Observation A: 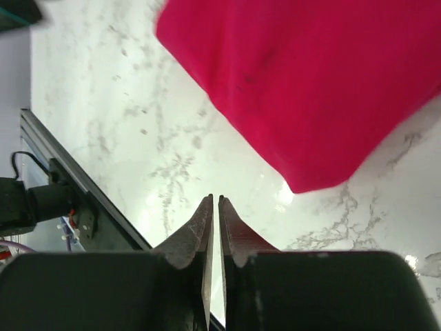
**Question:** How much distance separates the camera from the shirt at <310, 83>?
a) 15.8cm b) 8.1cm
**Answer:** a

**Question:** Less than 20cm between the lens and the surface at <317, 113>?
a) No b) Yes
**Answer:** b

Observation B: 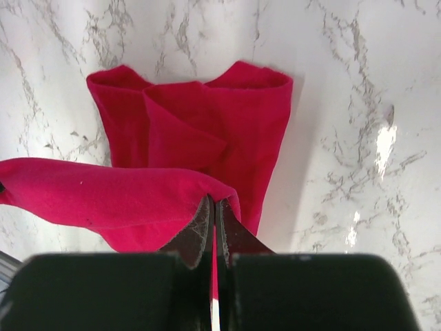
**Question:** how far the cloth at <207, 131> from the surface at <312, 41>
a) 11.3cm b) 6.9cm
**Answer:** a

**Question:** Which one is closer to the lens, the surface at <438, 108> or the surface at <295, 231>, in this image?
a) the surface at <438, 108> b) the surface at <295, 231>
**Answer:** a

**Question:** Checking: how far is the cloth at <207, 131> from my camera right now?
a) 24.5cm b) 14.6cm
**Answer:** a

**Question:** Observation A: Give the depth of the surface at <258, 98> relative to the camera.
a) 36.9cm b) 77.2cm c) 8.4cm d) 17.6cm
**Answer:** d

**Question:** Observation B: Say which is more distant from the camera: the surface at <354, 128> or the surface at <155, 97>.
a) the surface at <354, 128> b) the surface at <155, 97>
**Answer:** b

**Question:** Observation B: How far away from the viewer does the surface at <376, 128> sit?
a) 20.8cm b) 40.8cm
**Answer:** a

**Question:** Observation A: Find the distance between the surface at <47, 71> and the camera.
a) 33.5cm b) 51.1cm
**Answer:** b

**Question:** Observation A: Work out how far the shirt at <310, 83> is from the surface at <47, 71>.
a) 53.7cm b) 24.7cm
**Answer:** a

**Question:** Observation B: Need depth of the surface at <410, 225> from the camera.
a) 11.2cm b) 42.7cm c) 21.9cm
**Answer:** c

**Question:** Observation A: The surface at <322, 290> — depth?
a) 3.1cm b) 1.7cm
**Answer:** a

